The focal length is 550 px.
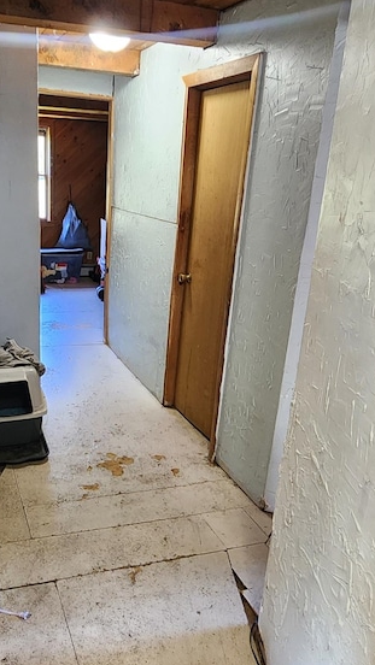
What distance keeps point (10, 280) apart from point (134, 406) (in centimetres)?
114

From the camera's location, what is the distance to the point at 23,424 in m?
2.81

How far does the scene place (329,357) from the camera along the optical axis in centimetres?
136

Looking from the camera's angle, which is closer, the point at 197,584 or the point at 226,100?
the point at 197,584

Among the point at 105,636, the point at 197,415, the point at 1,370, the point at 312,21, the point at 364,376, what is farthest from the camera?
the point at 197,415

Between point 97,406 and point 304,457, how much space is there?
229 cm

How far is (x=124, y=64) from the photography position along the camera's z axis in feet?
12.6

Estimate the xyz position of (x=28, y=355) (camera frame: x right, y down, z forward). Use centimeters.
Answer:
(-93, 15, 311)

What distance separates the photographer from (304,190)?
2.25 m

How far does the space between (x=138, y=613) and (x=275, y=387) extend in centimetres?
111

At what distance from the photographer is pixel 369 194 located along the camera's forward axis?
4.07ft

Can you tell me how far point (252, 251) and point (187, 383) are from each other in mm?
1128

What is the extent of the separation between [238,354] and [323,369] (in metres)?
1.39

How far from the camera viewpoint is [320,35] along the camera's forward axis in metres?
2.16

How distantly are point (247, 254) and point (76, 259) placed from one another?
5.28m

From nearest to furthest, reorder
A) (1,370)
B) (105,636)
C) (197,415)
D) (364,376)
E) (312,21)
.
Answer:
(364,376) → (105,636) → (312,21) → (1,370) → (197,415)

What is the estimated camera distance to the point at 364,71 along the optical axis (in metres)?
1.29

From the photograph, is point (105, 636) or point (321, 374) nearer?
point (321, 374)

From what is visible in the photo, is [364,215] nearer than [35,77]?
Yes

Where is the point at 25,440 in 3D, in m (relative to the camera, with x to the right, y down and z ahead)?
(-0.88, 0.60, 2.86)

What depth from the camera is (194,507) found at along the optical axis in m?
2.56

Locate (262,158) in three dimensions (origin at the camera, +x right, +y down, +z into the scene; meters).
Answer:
(0.31, -0.74, 2.54)

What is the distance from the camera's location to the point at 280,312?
2429 millimetres
